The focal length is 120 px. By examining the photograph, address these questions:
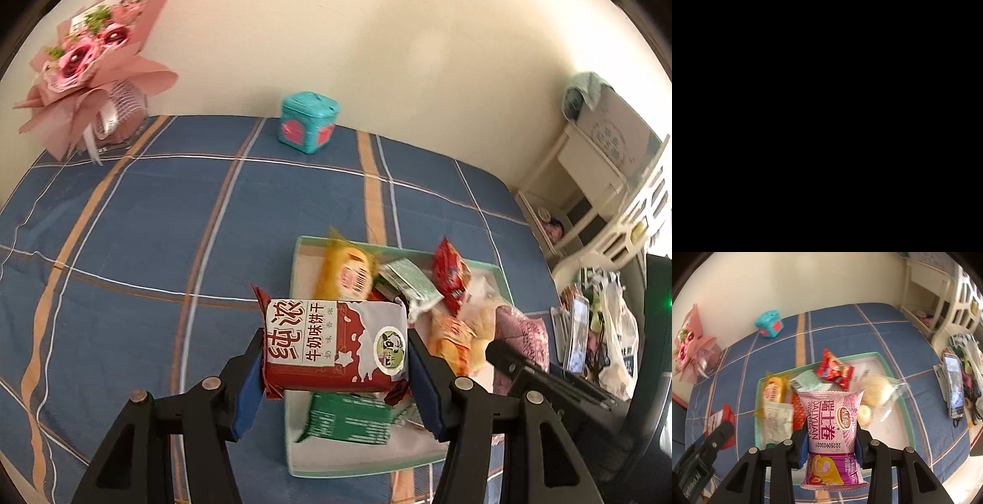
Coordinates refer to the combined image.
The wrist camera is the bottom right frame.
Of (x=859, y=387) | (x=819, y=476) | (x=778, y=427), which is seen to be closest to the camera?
(x=819, y=476)

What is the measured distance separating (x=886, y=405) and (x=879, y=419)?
0.037 metres

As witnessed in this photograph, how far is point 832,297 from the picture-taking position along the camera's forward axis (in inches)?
15.17

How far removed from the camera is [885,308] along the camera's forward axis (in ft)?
1.270

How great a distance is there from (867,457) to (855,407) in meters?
0.043

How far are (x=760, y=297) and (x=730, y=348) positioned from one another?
0.300 meters

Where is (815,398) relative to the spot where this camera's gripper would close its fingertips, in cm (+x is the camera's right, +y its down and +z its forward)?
(-1.3, -2.8, -2.5)

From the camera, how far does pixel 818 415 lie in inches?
3.65

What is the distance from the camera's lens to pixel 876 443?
7.5 centimetres

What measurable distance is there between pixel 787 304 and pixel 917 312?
62.2cm

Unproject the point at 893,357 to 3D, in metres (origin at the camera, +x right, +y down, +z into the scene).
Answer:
(0.164, -0.081, 0.269)

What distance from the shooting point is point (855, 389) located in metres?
0.231

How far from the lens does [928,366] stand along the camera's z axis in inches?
9.65

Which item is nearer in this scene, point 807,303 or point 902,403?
point 902,403

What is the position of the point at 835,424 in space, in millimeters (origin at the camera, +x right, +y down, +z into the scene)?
(5, 27, 88)

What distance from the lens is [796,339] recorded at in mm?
340

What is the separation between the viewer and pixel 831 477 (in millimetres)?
71

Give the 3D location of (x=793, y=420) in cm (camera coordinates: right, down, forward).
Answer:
(-7.0, 6.1, 21.8)

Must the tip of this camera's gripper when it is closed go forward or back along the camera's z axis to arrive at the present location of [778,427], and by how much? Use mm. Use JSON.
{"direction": "forward", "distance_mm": 57}

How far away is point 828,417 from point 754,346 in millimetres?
441

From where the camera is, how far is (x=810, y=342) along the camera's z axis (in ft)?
1.067

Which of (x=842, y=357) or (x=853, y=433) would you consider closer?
(x=853, y=433)

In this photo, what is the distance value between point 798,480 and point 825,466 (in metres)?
0.160

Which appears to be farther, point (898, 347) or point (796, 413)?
point (898, 347)

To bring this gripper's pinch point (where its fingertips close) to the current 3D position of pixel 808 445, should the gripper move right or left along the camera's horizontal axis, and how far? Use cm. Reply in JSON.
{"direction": "left", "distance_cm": 1.8}

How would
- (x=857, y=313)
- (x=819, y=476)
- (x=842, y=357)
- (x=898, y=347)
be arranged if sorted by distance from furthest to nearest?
(x=857, y=313) → (x=898, y=347) → (x=842, y=357) → (x=819, y=476)

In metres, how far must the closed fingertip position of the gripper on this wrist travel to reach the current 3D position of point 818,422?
0.041
